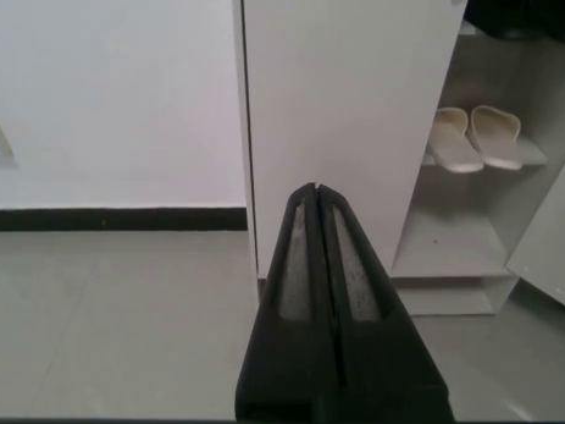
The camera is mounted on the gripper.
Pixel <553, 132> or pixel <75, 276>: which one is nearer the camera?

Pixel <553, 132> is the nearer one.

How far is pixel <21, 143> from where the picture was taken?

Depth: 31.8 in.

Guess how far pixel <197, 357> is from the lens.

Looks like 28.9 in.

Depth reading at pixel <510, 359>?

Roughly 29.1 in.

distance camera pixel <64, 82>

Estimated at 28.6 in.

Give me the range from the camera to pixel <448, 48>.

That's 17.3 in.

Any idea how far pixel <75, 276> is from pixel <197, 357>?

Around 13.6 in.

